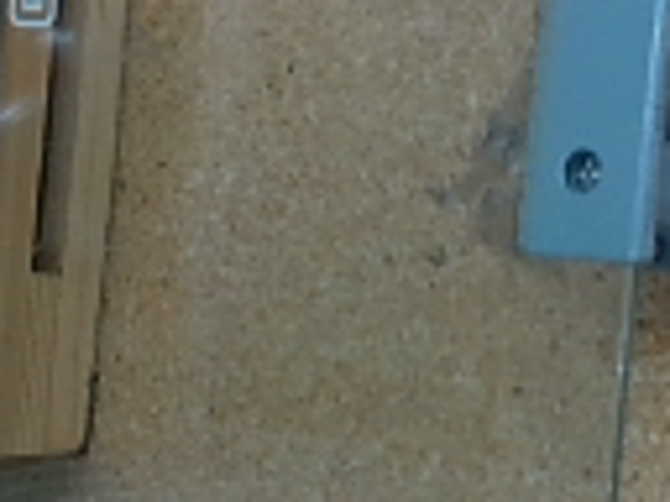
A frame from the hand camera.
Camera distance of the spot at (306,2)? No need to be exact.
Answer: 36cm
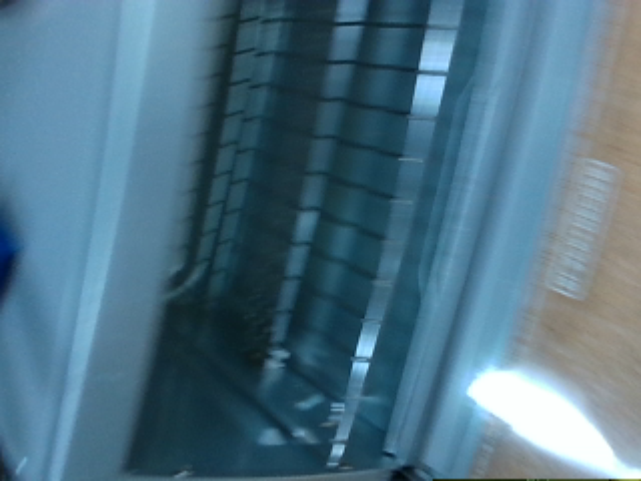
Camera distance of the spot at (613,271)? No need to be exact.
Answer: 32cm
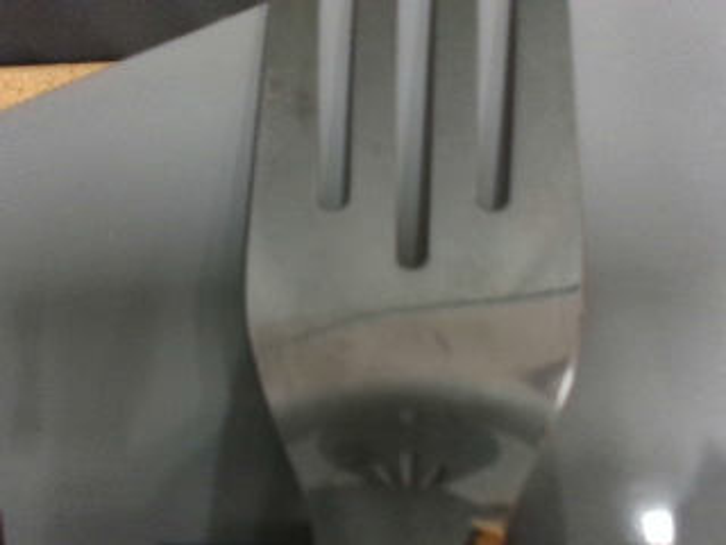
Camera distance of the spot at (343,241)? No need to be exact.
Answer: 9cm
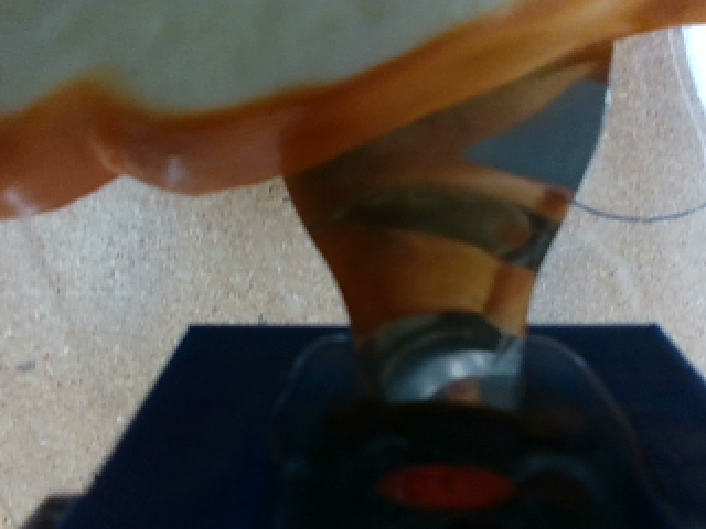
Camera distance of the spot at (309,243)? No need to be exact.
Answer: 26cm
